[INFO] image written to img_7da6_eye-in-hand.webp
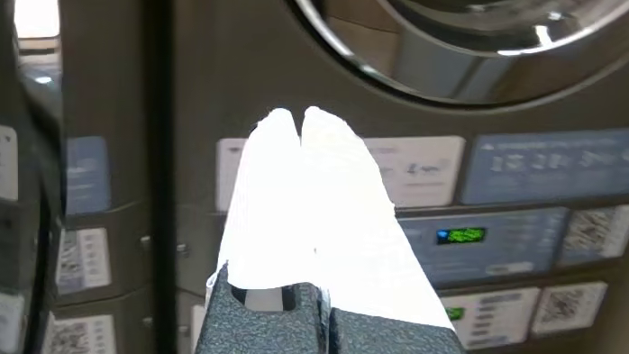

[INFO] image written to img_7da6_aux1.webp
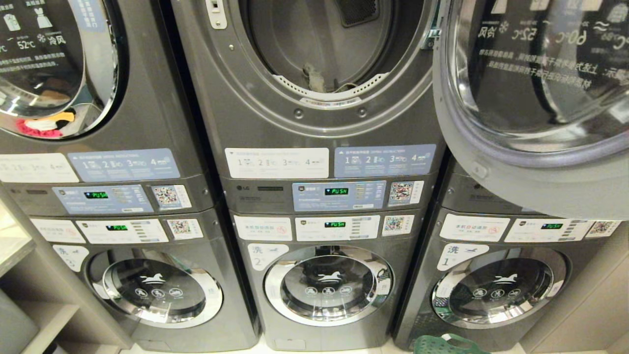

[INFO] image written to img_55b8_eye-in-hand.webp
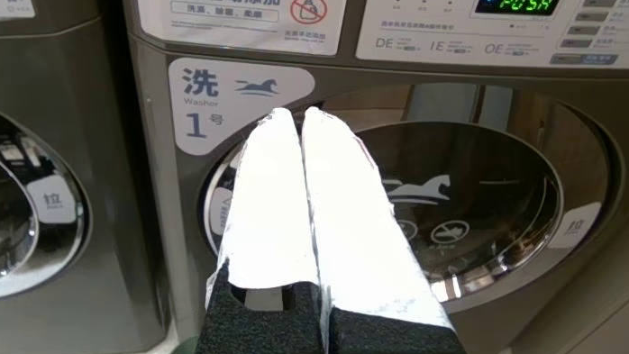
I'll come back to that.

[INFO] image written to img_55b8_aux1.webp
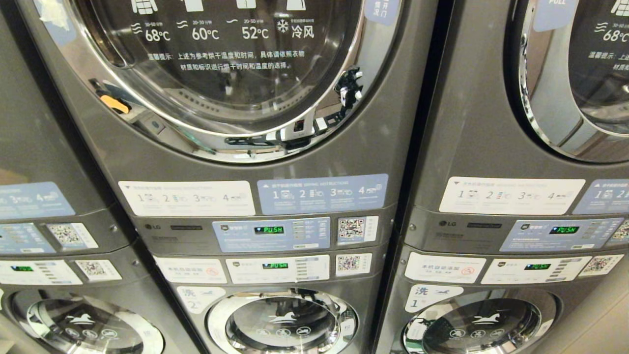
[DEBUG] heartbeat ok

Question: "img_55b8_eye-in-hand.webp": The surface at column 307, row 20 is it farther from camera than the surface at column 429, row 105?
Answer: No

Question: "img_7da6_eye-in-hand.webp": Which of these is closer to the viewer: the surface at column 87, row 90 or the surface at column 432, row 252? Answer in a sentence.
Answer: Pretty sure it's the surface at column 87, row 90.

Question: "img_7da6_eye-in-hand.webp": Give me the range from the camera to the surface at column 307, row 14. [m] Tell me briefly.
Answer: 0.56 m.

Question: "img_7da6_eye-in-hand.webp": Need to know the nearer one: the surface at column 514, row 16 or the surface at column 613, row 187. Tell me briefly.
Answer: Should be the surface at column 514, row 16.

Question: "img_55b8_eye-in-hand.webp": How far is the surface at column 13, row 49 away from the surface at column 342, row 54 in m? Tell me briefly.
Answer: Around 0.33 m, point to point.

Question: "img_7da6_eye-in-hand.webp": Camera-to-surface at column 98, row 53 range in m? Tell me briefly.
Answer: 0.56 m.

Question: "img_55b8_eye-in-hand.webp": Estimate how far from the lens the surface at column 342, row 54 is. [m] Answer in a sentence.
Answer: It's roughly 0.56 m from the lens.

